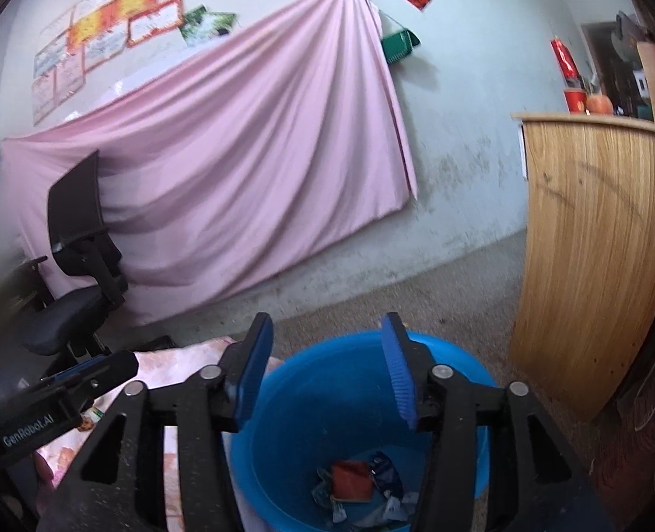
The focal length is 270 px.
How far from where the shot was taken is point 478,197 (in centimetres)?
127.6

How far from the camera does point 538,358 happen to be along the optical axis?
1.798 ft

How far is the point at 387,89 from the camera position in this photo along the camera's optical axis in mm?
909

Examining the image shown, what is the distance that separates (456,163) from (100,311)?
1618 millimetres

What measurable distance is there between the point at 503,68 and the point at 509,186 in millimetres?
770

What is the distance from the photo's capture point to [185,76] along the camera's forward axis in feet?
2.380

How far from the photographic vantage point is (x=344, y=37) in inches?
31.37

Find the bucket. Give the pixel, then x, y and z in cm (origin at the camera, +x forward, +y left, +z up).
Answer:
(320, 413), at (34.2, 0.9, -21.0)

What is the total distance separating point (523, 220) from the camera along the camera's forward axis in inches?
56.00

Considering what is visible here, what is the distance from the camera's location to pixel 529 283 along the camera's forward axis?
1.800 ft

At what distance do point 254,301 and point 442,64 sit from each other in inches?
58.67

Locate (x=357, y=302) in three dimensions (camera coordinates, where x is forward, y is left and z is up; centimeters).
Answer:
(123.3, -13.9, -17.1)

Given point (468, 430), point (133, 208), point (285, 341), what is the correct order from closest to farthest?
point (468, 430) < point (133, 208) < point (285, 341)

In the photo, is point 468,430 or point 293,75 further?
point 293,75

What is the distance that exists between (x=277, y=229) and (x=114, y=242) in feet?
2.316

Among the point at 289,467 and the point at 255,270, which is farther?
the point at 255,270

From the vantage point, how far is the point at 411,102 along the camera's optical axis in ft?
3.343

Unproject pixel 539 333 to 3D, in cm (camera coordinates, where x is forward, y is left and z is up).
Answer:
(53.9, -56.7, -18.8)
